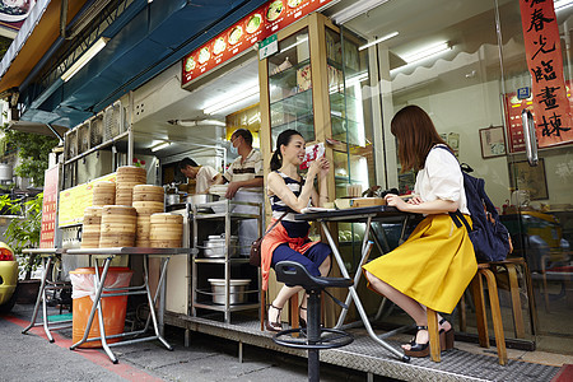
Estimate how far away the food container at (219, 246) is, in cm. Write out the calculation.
Endpoints: (204, 246), (238, 246)
Actual size ≈ 34.2 cm
Apparent size = 238 - 204 = 34 px
Focal length ≈ 400 px
Depth = focal length · actual size / apparent size = 400 · 34.2 / 34 = 402.4 cm
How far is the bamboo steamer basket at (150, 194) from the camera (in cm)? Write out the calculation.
Endpoints: (132, 193), (164, 193)
Actual size ≈ 34.2 cm
Apparent size = 164 - 132 = 32 px
Depth = focal length · actual size / apparent size = 400 · 34.2 / 32 = 427.5 cm
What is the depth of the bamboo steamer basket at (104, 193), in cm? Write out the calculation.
Endpoints: (104, 181), (104, 205)
Actual size ≈ 28.4 cm
Apparent size = 205 - 181 = 24 px
Depth = focal length · actual size / apparent size = 400 · 28.4 / 24 = 473.3 cm
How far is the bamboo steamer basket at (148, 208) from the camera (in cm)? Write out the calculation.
Endpoints: (132, 206), (164, 206)
Actual size ≈ 33.3 cm
Apparent size = 164 - 132 = 32 px
Depth = focal length · actual size / apparent size = 400 · 33.3 / 32 = 416.2 cm
